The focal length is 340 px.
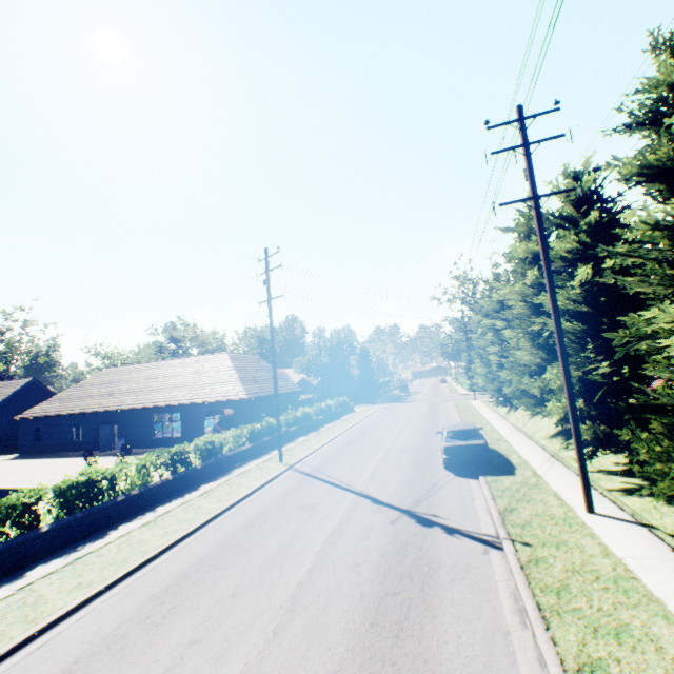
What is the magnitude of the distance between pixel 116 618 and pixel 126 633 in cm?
68

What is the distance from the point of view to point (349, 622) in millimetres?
5918

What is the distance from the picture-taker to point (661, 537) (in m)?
7.47

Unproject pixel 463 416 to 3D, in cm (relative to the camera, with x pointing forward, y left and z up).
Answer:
(2848, -1073, -672)

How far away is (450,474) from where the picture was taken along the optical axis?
13.7 m

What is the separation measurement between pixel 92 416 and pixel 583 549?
3579cm

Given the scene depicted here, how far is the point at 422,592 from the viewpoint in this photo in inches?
258

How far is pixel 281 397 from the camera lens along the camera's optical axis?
3155cm

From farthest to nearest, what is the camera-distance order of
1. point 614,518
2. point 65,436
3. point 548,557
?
1. point 65,436
2. point 614,518
3. point 548,557

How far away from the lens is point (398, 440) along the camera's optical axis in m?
21.4

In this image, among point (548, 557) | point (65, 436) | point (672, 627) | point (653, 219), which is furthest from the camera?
point (65, 436)

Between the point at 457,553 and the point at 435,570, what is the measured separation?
90cm

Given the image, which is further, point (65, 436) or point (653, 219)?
point (65, 436)

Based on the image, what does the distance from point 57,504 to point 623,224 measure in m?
20.5

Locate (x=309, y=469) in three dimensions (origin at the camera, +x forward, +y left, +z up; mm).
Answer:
(16609, 1375, -6514)

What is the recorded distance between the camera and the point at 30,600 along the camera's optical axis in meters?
7.36

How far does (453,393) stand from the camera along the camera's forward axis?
55406 millimetres

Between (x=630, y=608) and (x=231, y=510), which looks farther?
(x=231, y=510)

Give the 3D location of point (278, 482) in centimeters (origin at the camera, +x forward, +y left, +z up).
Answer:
(1481, 257, -641)

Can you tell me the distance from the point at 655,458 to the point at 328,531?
782 centimetres

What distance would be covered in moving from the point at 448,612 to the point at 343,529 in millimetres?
4101

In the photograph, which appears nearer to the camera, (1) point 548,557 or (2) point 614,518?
(1) point 548,557

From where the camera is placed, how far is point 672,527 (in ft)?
26.4
